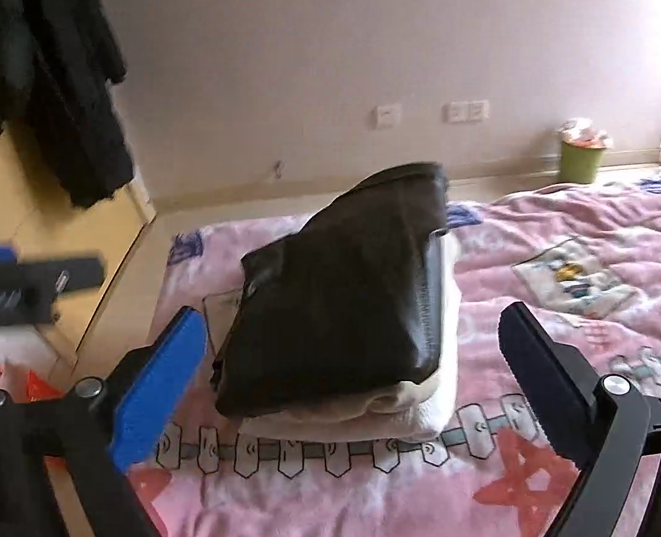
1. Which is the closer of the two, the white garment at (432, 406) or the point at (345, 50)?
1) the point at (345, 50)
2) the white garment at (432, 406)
2
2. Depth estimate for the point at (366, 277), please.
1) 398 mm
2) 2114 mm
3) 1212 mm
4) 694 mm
1
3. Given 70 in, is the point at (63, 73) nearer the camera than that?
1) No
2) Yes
2
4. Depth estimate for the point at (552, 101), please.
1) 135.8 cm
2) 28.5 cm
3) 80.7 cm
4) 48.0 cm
1
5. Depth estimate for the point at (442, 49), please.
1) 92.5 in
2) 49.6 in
2
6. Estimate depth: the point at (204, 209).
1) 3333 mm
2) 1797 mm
2
